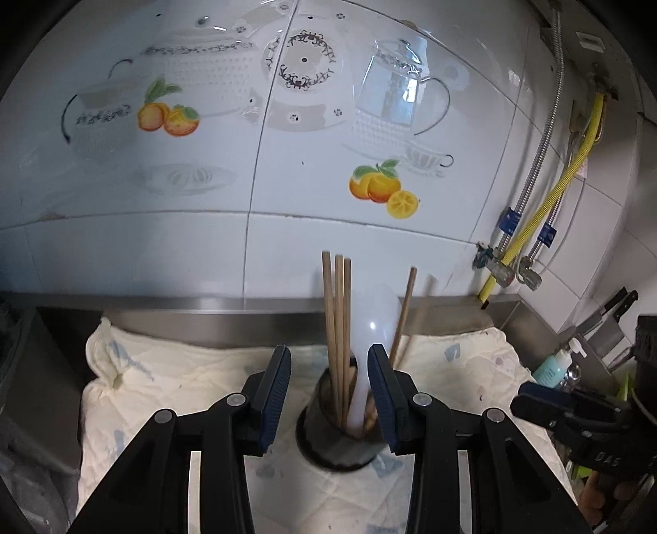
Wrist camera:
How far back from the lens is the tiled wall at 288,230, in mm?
Approximately 269 millimeters.

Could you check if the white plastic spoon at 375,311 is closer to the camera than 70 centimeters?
yes

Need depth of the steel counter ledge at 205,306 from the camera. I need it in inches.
Approximately 11 inches.

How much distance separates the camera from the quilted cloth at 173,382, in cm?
About 28 centimeters.

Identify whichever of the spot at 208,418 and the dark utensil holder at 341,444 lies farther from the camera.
The dark utensil holder at 341,444 sits farther back.

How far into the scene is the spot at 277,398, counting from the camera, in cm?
9 centimeters or so.

